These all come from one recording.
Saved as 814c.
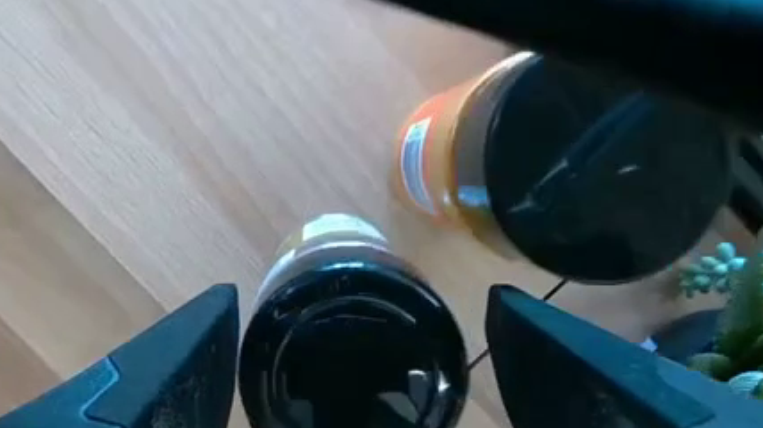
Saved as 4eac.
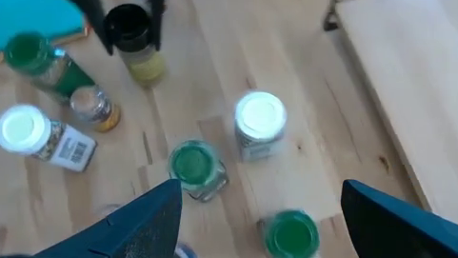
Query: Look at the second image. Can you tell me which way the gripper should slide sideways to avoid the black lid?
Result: Right.
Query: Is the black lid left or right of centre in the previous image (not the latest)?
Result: Right.
